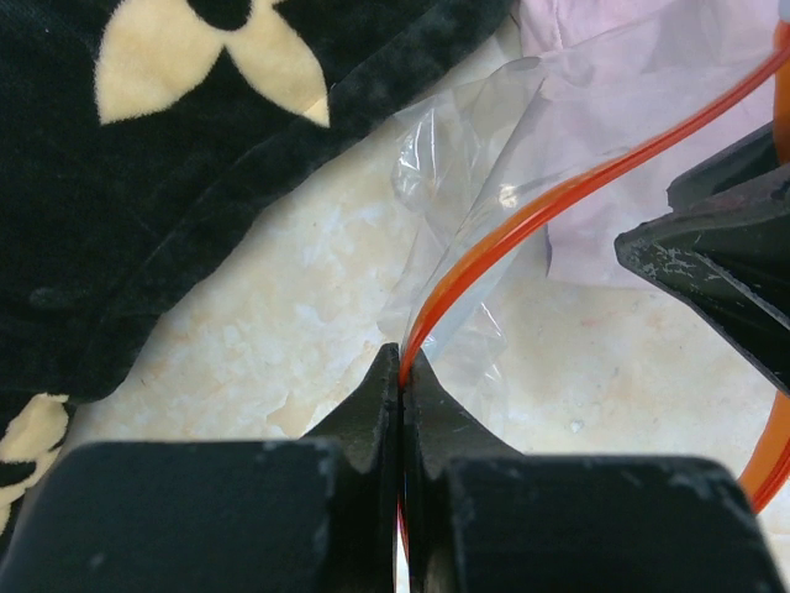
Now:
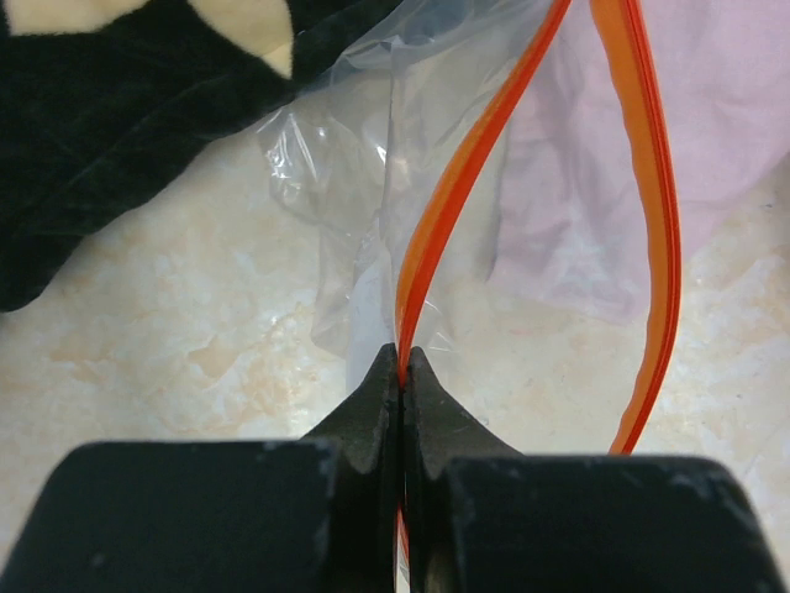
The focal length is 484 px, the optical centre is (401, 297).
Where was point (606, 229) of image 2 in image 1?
[652, 198]
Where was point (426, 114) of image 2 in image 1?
[452, 143]
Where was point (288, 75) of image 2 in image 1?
[326, 125]
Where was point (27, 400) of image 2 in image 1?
hidden
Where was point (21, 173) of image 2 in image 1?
[108, 255]
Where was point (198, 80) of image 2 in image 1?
[250, 145]
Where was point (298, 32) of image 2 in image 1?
[330, 86]
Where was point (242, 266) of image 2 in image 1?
[306, 319]
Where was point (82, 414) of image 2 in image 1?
hidden
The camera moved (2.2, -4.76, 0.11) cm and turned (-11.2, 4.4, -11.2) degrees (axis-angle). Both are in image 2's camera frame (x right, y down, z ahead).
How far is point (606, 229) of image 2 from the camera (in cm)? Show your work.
Same point in image 1: (652, 198)
Lens distortion: small
Corrected for the turn = (652, 198) rotated by (11.2, -4.4, 11.2) degrees = (641, 150)
Parallax in y = 150 - 229 = -79 px
Pixels from centre = 150 - 297 = -147 px
Depth = (focal length · move down - pixels from centre · move ahead) / parallax = (484 · (-4.76) - (-147) · 0.11) / (-79) = (-2303.84 - (-16.17)) / (-79) = -2287.67 / (-79) = 29.0 cm
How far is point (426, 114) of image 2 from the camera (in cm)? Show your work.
Same point in image 1: (452, 143)
Lens distortion: small
Corrected for the turn = (452, 143) rotated by (11.2, -4.4, 11.2) degrees = (458, 43)
Parallax in y = 43 - 114 = -71 px
Pixels from centre = 43 - 297 = -254 px
Depth = (focal length · move down - pixels from centre · move ahead) / parallax = (484 · (-4.76) - (-254) · 0.11) / (-71) = (-2303.84 - (-27.94)) / (-71) = -2275.9 / (-71) = 32.1 cm
